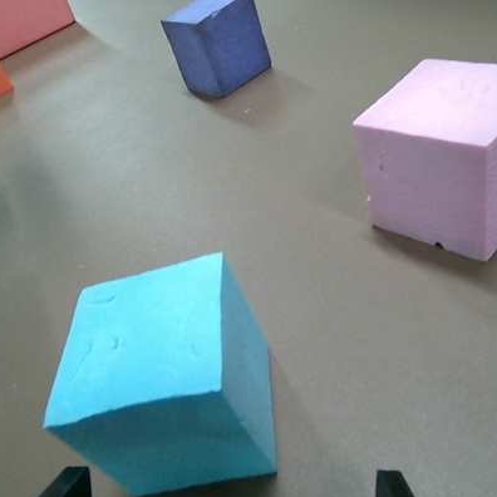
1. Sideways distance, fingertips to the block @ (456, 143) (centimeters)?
8.3 centimeters to the right
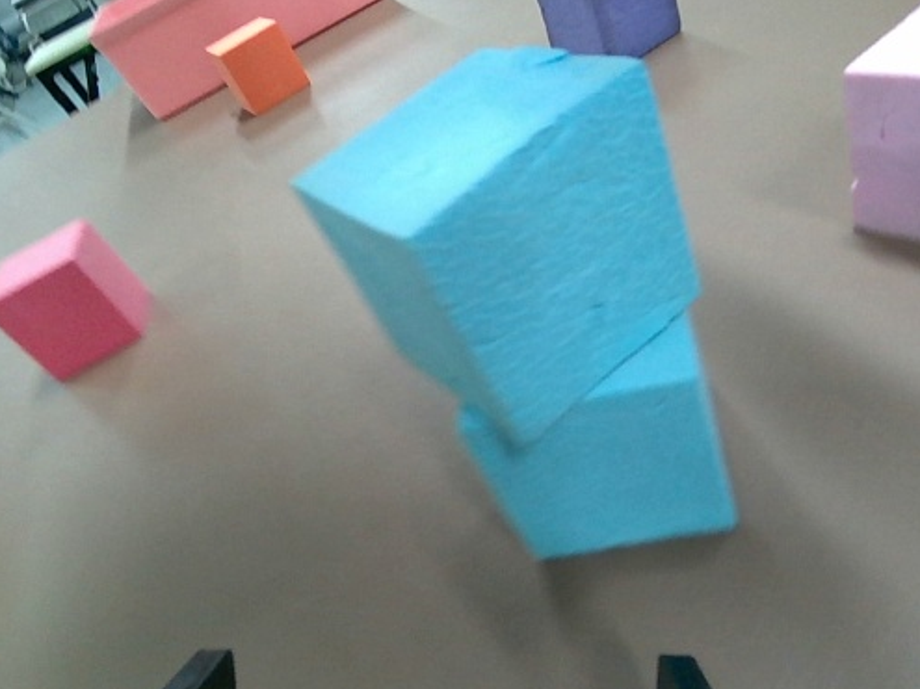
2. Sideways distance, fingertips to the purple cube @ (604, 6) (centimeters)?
7.4 centimeters to the right
